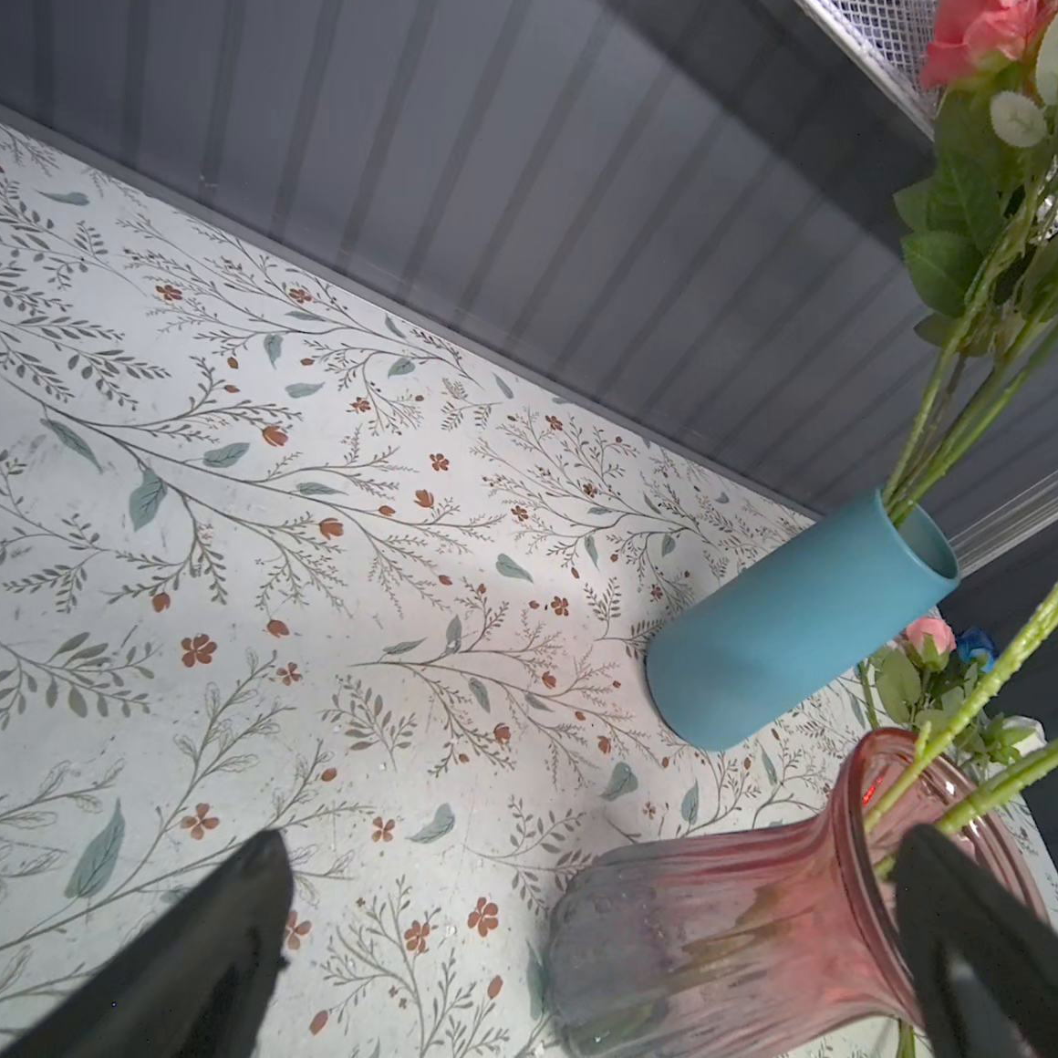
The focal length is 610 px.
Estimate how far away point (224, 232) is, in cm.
49.4
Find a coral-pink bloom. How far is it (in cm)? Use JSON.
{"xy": [1008, 22], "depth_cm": 29.8}
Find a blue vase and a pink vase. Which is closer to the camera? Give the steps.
Blue vase: at (820, 604), depth ≈ 37.2 cm
Pink vase: at (722, 946), depth ≈ 24.9 cm
Depths: 24.9 < 37.2
Closer: pink vase
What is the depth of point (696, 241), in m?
0.564
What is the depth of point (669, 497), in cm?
63.8
